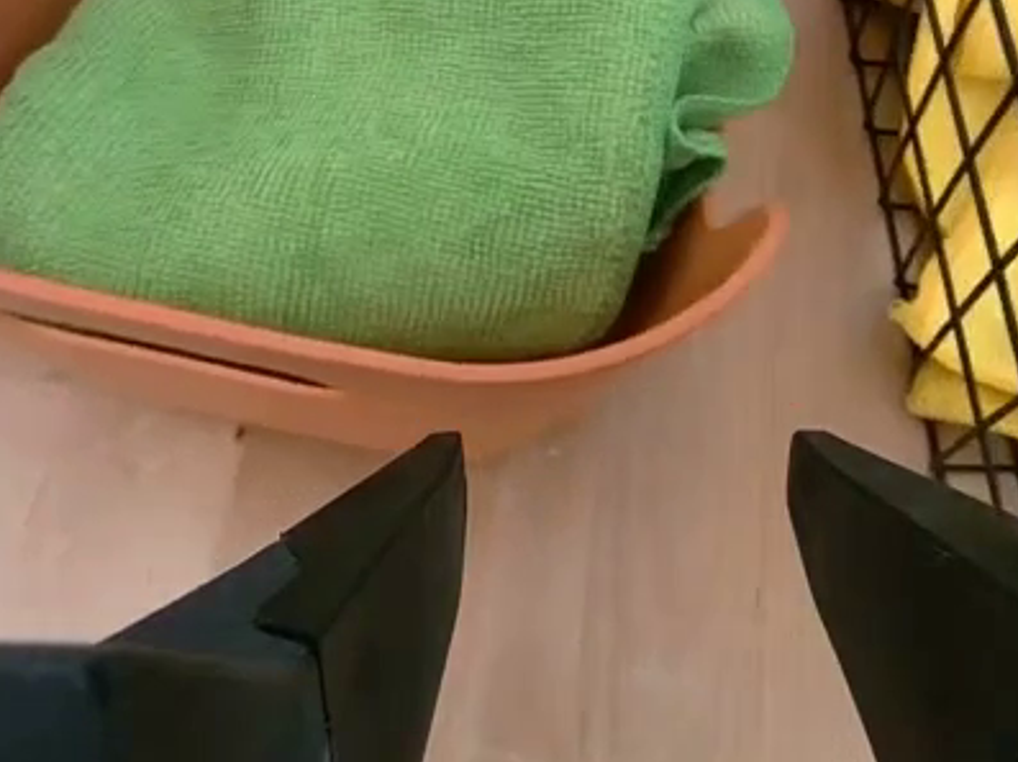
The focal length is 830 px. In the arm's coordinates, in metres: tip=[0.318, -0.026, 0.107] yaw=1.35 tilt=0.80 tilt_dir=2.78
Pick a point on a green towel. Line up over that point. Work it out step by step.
Green towel: at (352, 134)
Where the gripper would land: (529, 604)
Gap right in the image ~ -0.046 m
Gap up in the image ~ 0.081 m
Image right, in the arm's axes = (cos(yaw), sin(yaw)) = (cos(1.35), sin(1.35)) = (0.219, 0.976)
Image up, in the arm's axes = (-sin(yaw), cos(yaw)) = (-0.976, 0.219)
Move = gap right * image right + gap up * image up = -0.046 * (0.219, 0.976) + 0.081 * (-0.976, 0.219) = (-0.089, -0.027) m
Target = tip + move = (0.318, -0.026) + (-0.089, -0.027) = (0.229, -0.053) m
Length of the move = sqrt((-0.089)**2 + (-0.027)**2) = 0.093 m
Lined up already (within 0.02 m)? 0.093 >= 0.02, so no
